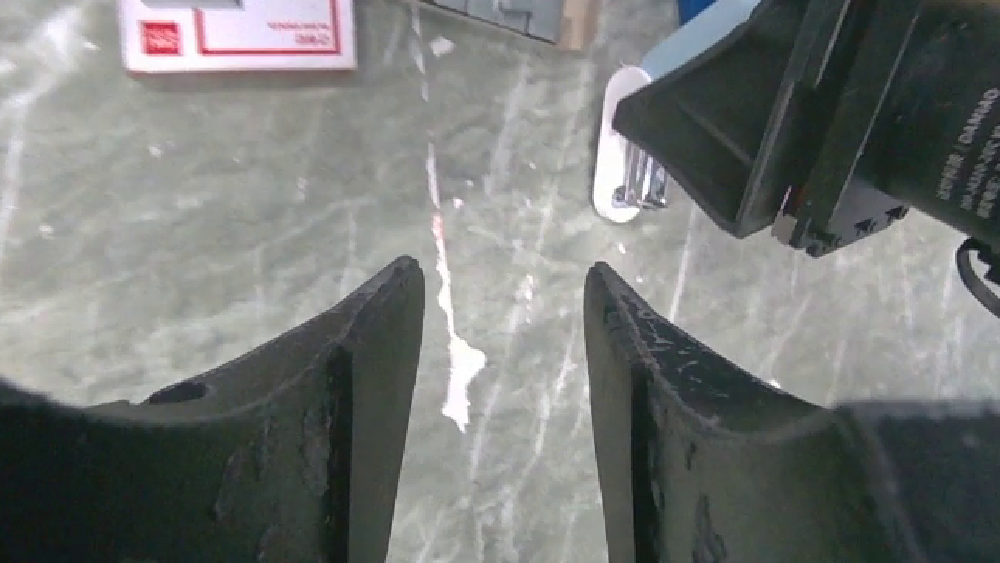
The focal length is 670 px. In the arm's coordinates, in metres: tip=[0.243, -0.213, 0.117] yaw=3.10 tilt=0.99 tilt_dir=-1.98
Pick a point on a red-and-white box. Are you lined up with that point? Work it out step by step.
Red-and-white box: at (224, 11)
Going straight down, the gripper lands at: (368, 241)
Error right in the picture ≈ -0.051 m
Error up in the picture ≈ 0.074 m
Picture right, in the arm's axes = (cos(yaw), sin(yaw)) = (cos(3.10), sin(3.10)) = (-0.999, 0.042)
Picture up, in the arm's axes = (-sin(yaw), cos(yaw)) = (-0.042, -0.999)
Move = error right × picture right + error up × picture up = -0.051 × (-0.999, 0.042) + 0.074 × (-0.042, -0.999) = (0.048, -0.076) m
New position = tip + move = (0.243, -0.213) + (0.048, -0.076) = (0.291, -0.289) m
Length of the move = √(0.048² + (-0.076)²) = 0.090 m
Lined up (within 0.02 m)? 0.090 ≥ 0.02, so no
